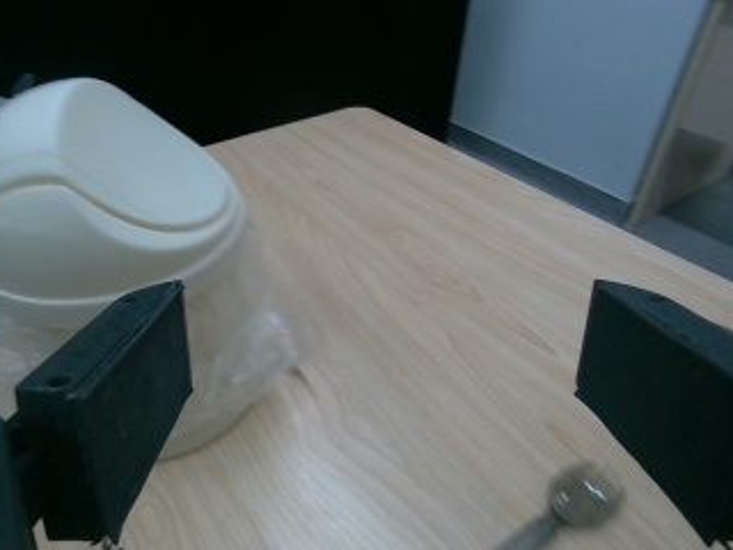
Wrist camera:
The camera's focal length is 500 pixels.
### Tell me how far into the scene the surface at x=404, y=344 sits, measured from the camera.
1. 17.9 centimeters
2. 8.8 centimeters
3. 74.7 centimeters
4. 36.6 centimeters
4.

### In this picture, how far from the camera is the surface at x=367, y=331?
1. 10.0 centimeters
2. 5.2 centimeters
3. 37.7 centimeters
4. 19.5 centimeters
3.

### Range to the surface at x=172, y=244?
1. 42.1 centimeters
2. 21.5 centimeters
2.

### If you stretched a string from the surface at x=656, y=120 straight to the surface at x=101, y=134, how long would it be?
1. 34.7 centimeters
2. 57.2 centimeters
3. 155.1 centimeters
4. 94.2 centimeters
3.

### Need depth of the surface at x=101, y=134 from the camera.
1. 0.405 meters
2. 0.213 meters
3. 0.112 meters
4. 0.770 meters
2.

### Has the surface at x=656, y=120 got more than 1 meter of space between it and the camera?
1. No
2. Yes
2.

